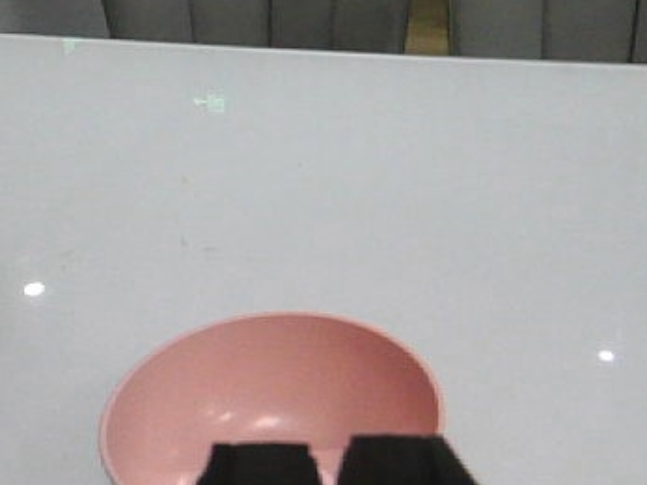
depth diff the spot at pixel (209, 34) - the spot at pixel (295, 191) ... 74 centimetres
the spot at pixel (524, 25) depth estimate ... 121 centimetres
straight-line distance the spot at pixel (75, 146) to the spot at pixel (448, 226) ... 32 centimetres
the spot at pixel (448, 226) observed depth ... 60 centimetres
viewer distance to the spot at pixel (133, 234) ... 61 centimetres
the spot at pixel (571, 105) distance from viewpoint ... 77 centimetres
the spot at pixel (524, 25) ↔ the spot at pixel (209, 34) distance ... 47 centimetres
